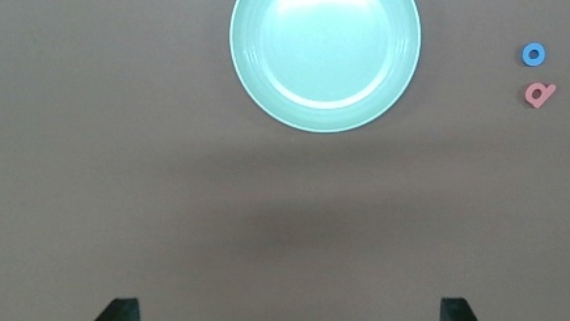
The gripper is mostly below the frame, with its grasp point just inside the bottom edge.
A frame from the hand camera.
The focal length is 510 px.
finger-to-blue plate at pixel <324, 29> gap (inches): 16
